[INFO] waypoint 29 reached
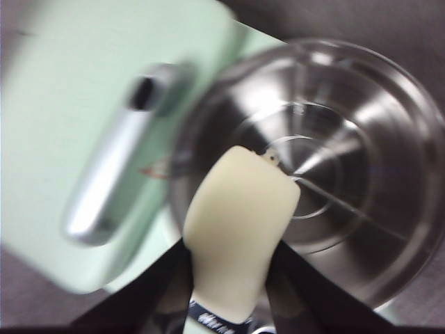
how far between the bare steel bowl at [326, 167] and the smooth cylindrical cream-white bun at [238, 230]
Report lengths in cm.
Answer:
15.0
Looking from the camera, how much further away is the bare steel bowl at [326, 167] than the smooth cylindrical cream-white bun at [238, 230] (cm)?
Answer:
13.2
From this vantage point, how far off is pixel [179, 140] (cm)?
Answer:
17.8
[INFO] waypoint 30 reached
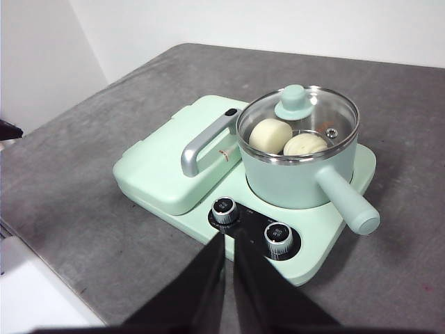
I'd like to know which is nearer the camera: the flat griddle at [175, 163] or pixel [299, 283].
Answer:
pixel [299, 283]
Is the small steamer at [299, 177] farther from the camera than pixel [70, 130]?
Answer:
No
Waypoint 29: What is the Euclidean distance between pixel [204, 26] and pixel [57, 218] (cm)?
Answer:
18.8
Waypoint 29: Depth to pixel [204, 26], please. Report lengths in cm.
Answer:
23.4
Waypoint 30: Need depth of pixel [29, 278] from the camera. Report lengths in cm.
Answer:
48.8
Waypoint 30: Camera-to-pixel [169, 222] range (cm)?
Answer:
47.4
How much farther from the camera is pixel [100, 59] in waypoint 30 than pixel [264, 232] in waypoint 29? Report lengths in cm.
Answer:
152.7
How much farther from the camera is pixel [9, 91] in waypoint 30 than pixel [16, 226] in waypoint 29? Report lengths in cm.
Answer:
114.4
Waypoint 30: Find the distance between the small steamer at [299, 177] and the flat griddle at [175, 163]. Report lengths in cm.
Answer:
19.9
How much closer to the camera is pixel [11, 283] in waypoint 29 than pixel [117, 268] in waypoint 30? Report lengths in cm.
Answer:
10.3
